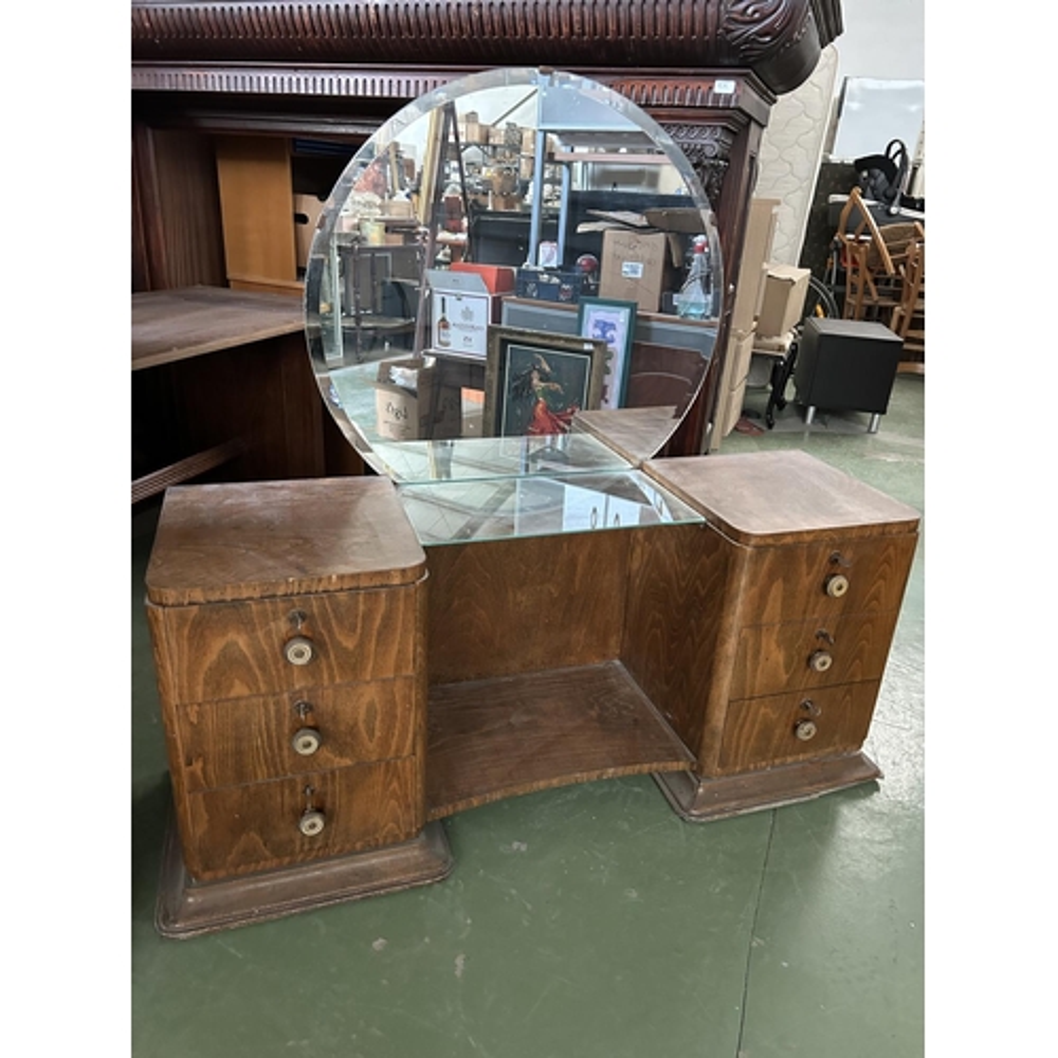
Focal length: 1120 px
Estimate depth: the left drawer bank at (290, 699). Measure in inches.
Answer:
62.3 inches.
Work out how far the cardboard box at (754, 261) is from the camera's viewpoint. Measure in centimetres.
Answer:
361.9 centimetres.
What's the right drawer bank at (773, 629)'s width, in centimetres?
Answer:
43.1 centimetres.
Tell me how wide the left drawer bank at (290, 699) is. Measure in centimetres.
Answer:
37.2 centimetres.
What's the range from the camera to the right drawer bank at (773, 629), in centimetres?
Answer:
183.2 centimetres.
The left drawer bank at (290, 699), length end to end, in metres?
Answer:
0.617 metres.
